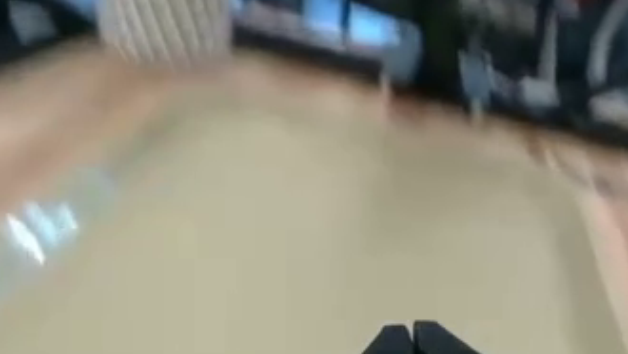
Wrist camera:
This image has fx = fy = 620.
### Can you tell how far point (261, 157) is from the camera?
49.8 cm

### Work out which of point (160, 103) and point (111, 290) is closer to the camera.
Point (111, 290)

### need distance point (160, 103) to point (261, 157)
8.9 cm

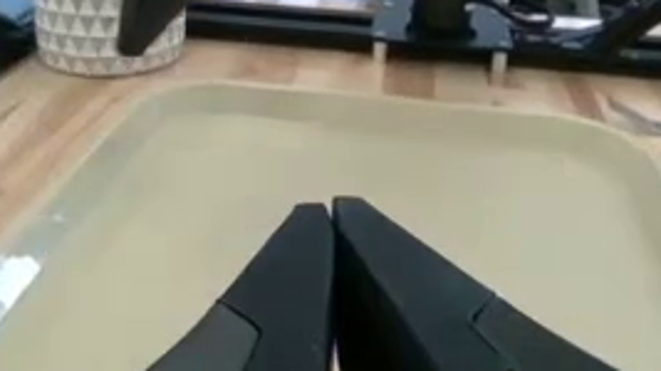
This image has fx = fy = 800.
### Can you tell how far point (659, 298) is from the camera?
43.4 cm

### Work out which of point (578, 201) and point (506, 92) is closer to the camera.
Point (578, 201)

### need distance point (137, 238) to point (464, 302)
38.1 cm

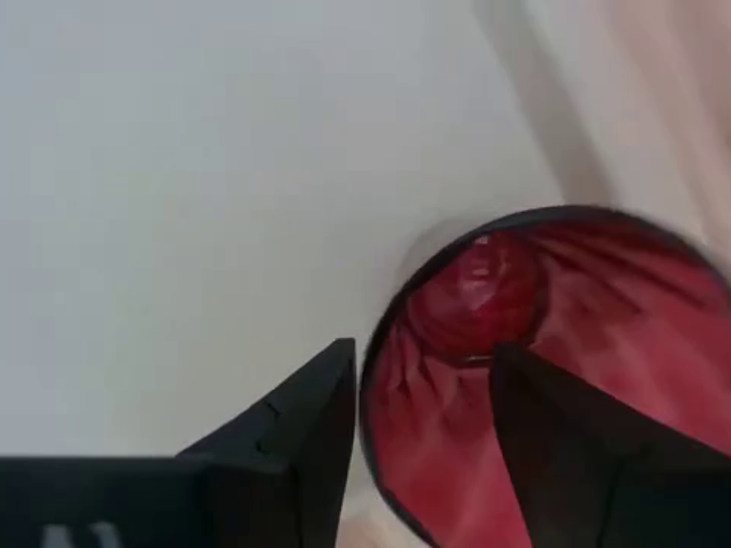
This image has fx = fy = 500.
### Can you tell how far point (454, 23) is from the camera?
19.7 cm

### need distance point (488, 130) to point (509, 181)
2.3 cm

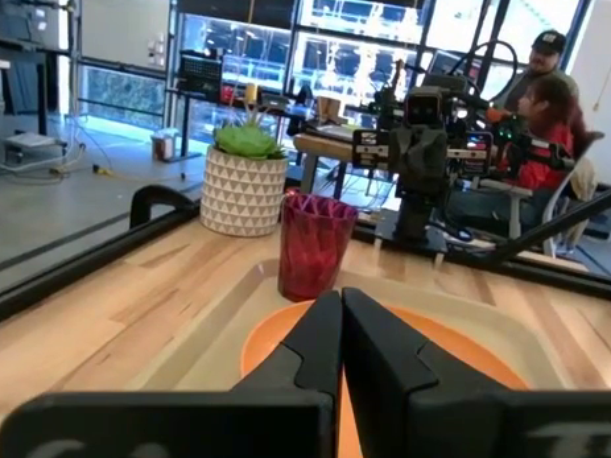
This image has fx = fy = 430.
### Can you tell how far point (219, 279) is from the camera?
53.1 cm

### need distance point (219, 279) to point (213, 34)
429.0 cm

